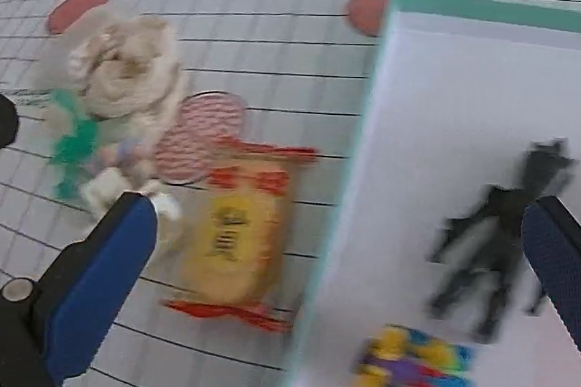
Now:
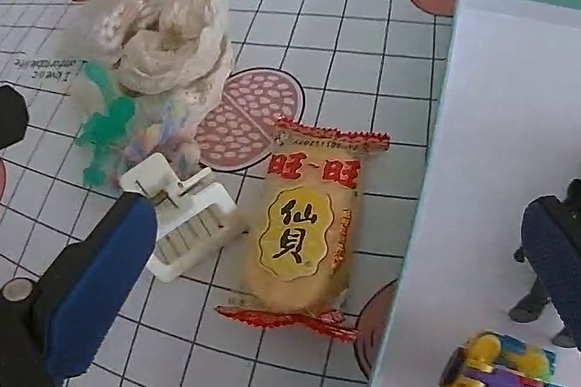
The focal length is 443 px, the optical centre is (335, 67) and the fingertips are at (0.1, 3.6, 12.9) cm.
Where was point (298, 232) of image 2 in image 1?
[232, 235]
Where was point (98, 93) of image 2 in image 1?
[68, 118]
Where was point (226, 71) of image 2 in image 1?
[180, 95]
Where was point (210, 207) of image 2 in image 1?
[158, 214]
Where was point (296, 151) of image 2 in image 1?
[233, 165]
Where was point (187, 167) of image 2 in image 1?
[141, 181]
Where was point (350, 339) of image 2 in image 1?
[277, 330]
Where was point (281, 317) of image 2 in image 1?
[216, 309]
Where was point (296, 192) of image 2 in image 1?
[231, 200]
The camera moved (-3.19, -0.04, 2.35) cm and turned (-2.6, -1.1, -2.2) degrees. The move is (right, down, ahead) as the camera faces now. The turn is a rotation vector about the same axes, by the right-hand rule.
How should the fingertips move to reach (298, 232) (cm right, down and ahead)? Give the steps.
Same point in image 1: (232, 235)
Lens distortion: too large to triangulate
Depth ~ 16.7 cm
Right of the camera ~ -1.5 cm
Down from the camera ~ 6.6 cm
From the fingertips = (right, down, depth) - fingertips = (-1.5, 6.6, 16.7) - (0.1, 3.6, 12.9) = (-1.6, 3.0, 3.8) cm
Between the fingers? no
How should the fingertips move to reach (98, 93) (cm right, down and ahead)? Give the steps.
Same point in image 1: (68, 118)
Lens distortion: too large to triangulate
Depth ~ 22.9 cm
Right of the camera ~ -13.6 cm
Down from the camera ~ 1.5 cm
From the fingertips = (right, down, depth) - fingertips = (-13.6, 1.5, 22.9) - (0.1, 3.6, 12.9) = (-13.7, -2.1, 10.0) cm
Between the fingers? no
